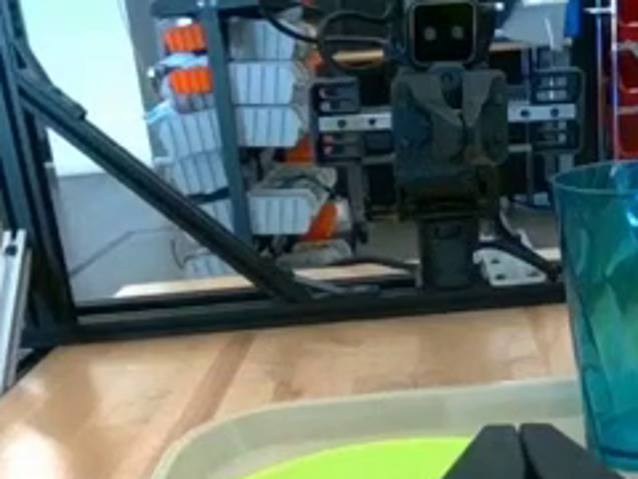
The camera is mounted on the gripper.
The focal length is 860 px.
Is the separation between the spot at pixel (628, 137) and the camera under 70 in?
no
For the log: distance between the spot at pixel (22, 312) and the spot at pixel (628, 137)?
140.0 in
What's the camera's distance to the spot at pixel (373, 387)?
22.9 in
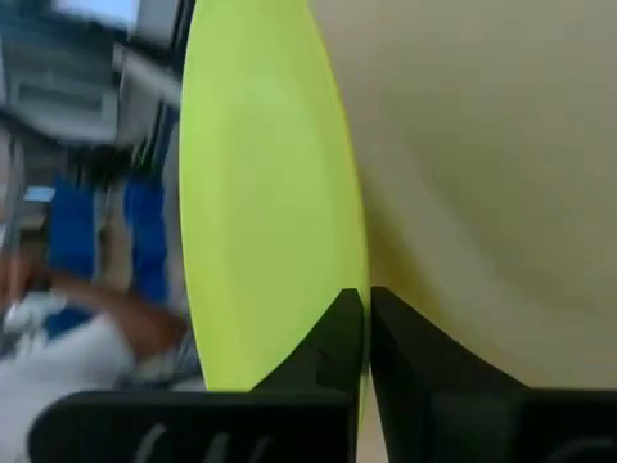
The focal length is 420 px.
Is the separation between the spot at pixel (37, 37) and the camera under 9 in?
no
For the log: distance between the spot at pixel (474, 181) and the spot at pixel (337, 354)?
4.4 in
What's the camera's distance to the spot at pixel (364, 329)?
3.4 in
